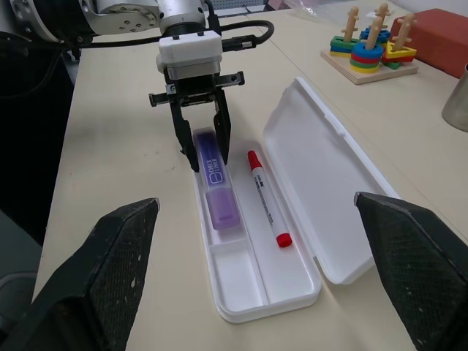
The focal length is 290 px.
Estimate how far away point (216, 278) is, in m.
0.251
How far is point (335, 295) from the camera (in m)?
0.241
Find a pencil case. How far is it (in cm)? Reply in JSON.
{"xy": [308, 183], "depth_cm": 27.5}
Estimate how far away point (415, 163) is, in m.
0.359
